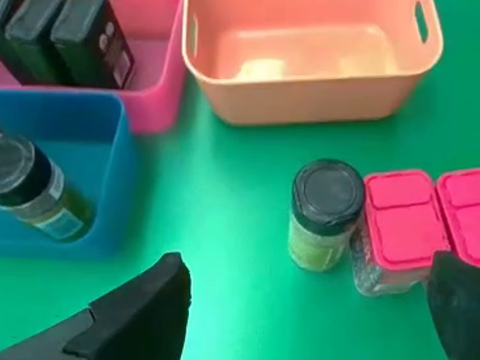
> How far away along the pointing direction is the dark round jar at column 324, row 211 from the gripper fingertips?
13.5 cm.
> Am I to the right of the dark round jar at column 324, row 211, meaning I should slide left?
Nope.
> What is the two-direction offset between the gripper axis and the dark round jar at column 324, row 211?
2.2 cm right, 3.4 cm down.
